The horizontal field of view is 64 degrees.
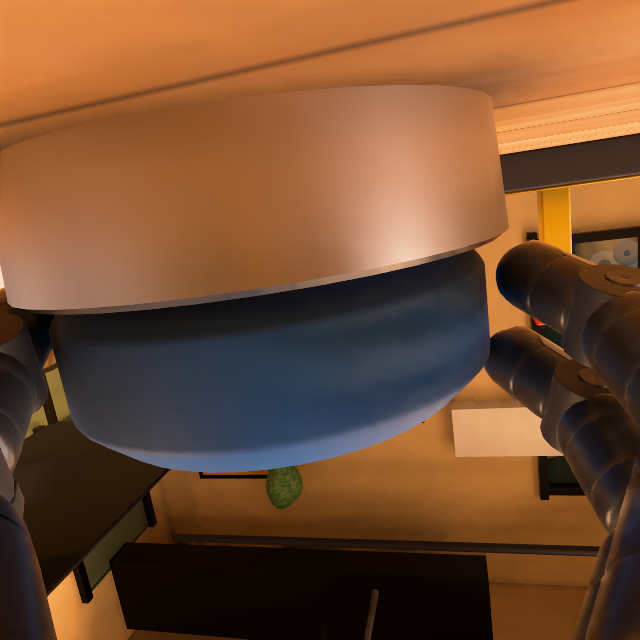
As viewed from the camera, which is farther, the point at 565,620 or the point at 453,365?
the point at 565,620

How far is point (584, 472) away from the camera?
3.77 inches

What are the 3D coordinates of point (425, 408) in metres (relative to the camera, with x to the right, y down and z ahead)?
(0.021, 0.017, 0.101)

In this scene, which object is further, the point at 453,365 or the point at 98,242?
the point at 453,365

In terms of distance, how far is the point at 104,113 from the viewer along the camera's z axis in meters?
0.073

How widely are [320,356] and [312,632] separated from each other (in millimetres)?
3408

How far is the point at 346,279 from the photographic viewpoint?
0.084 m

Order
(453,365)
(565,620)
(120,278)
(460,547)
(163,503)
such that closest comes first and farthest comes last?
(120,278) → (453,365) → (460,547) → (565,620) → (163,503)

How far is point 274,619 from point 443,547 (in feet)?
4.458

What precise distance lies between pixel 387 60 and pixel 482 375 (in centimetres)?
382.1

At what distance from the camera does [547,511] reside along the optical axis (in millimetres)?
3825

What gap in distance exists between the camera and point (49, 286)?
8.8 cm

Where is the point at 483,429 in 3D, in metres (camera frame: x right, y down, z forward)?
(1.154, 0.773, 3.625)

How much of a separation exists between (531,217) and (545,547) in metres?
2.067

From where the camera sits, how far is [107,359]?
9.5cm

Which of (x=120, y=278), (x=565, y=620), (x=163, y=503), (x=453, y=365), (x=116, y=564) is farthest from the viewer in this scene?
(x=163, y=503)

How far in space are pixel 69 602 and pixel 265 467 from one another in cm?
423.6

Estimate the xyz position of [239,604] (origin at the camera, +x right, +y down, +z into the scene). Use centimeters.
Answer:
(-58.0, 205.0, 370.2)

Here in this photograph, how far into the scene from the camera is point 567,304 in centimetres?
10.3

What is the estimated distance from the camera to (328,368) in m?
0.090

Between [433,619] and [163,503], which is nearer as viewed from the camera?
[433,619]

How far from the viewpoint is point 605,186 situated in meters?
3.203

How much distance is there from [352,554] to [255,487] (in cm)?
113.3
